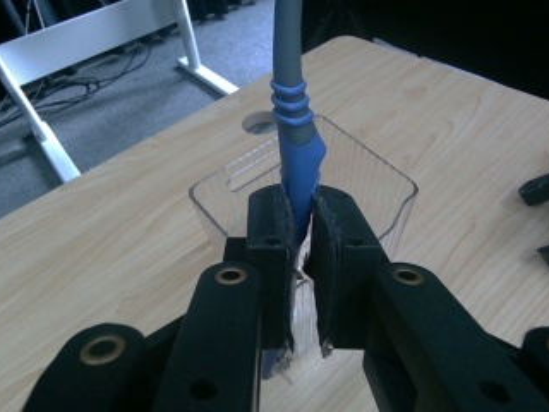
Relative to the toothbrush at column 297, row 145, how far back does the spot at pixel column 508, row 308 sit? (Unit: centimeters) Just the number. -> 18.7
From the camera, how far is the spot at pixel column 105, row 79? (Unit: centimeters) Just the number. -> 184.8
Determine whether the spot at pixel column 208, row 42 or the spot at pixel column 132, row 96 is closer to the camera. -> spot at pixel column 132, row 96
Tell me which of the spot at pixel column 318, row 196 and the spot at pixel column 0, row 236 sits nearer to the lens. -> spot at pixel column 318, row 196
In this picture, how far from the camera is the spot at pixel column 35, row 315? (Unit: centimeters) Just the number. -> 30.5
